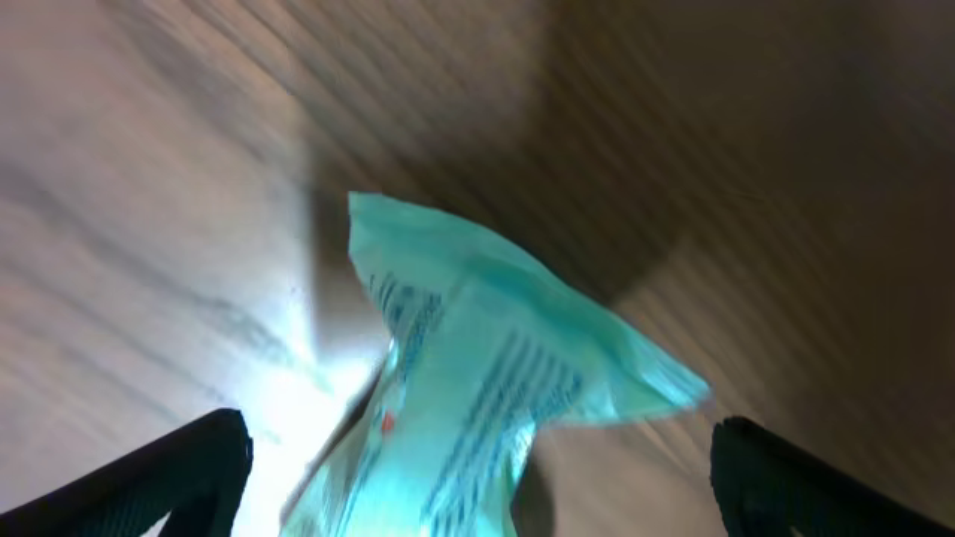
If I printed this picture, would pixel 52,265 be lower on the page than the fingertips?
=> no
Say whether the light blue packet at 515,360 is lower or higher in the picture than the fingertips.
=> higher
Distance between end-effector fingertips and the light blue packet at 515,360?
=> 18 millimeters
